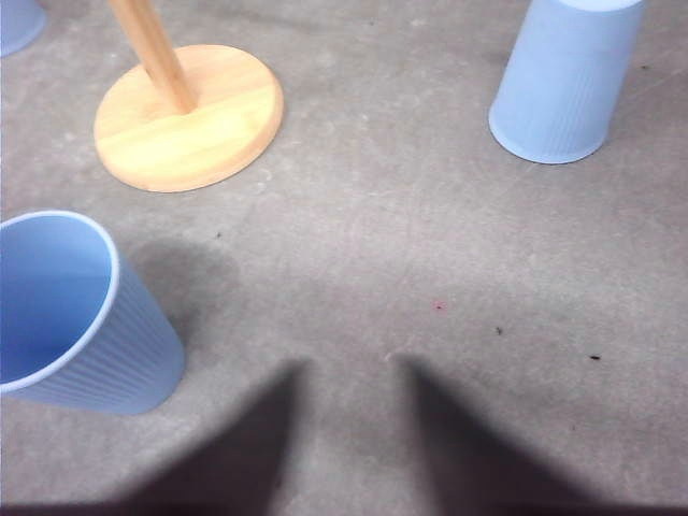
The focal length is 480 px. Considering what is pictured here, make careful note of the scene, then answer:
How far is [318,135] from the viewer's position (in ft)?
1.225

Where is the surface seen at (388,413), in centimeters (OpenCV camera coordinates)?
(1.9, 8.7, 26.9)

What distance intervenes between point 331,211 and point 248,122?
0.326ft

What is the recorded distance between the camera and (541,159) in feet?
1.115

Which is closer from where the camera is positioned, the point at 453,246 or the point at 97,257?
the point at 97,257

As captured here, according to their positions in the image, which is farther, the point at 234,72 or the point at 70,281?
the point at 234,72

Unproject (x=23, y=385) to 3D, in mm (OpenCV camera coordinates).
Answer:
(-122, 48, 181)

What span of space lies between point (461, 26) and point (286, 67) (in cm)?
15.5

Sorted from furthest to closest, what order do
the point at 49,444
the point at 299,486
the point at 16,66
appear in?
the point at 16,66, the point at 49,444, the point at 299,486

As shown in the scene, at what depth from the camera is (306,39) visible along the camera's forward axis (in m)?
0.431

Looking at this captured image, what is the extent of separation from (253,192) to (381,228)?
3.87 inches

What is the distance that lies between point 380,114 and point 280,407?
31.4 centimetres

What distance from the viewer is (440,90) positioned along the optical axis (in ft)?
1.266

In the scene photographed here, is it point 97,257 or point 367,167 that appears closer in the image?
point 97,257

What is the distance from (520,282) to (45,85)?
432mm

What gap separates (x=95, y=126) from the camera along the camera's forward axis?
0.382 metres

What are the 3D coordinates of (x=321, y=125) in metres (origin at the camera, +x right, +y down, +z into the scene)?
(-0.025, -0.102, 0.379)

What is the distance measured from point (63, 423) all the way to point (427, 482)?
26.8 centimetres

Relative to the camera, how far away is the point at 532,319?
28.7cm

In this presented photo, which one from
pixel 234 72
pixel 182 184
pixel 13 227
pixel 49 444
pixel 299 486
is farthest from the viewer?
pixel 234 72

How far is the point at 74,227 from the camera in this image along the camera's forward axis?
0.224m

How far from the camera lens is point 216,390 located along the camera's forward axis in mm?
283

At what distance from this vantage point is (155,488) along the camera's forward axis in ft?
0.232
